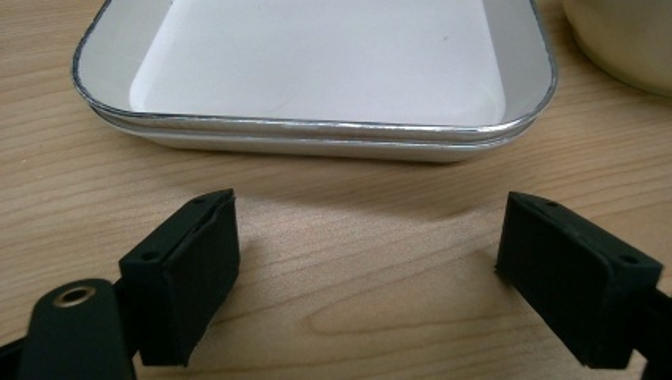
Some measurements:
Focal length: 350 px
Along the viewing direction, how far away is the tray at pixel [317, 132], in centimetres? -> It's roughly 9.6 cm from the lens.
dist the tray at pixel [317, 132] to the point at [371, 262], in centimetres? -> My estimate is 4.2 cm.
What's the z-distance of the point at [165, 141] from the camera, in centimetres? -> Close to 10.8 cm.
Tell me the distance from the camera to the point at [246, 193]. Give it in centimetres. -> 11.4 cm from the camera.
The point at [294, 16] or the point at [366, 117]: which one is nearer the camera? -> The point at [366, 117] is in front.
